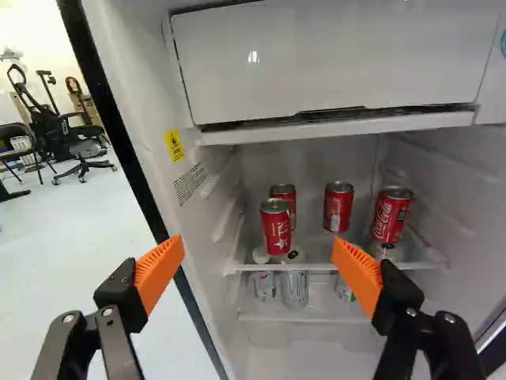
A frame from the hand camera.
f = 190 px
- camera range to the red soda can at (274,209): 34.3cm
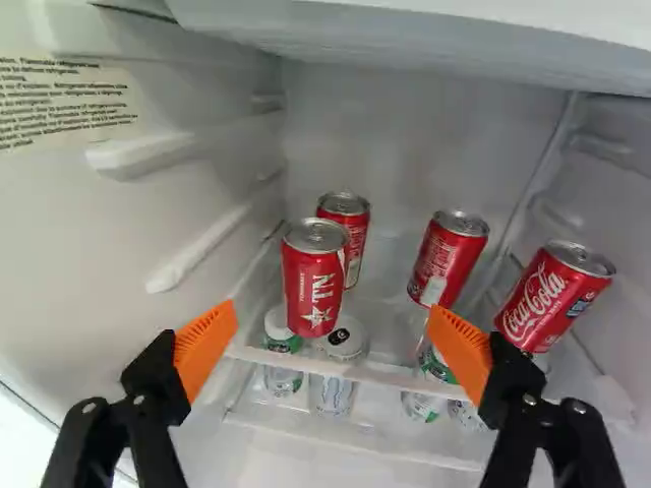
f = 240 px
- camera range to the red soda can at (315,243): 19.2cm
